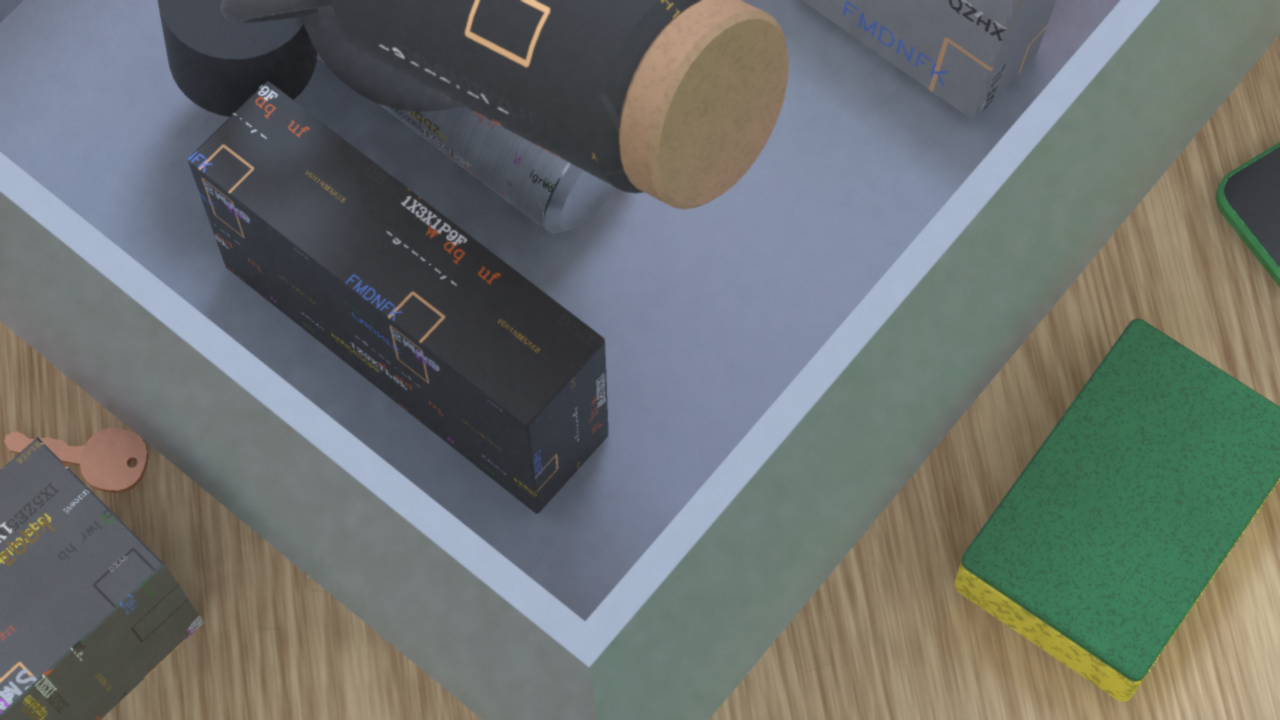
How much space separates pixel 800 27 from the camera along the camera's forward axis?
99.5 cm

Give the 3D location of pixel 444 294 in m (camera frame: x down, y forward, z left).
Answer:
(-0.022, 0.862, 0.066)

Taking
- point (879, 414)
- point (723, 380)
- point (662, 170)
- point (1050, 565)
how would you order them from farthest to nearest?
point (723, 380)
point (1050, 565)
point (879, 414)
point (662, 170)

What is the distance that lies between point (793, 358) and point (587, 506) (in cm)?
9.5

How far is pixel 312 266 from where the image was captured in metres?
0.88

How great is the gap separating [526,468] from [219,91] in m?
0.18

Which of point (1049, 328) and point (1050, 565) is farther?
point (1049, 328)

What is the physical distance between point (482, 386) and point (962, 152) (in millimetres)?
232

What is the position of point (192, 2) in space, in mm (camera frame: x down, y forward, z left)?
(-126, 903, 158)

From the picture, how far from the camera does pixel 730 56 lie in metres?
0.73

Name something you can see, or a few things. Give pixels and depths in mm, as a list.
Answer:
- key (98, 457): 936 mm
- sponge (1126, 510): 886 mm

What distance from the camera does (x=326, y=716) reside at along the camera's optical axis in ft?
2.96

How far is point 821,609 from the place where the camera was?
912 mm

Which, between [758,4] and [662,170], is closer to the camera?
[662,170]

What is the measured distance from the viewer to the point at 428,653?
0.86 metres

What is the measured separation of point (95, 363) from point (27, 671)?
0.11m

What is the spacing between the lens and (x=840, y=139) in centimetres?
97.7

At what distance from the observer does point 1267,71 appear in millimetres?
987
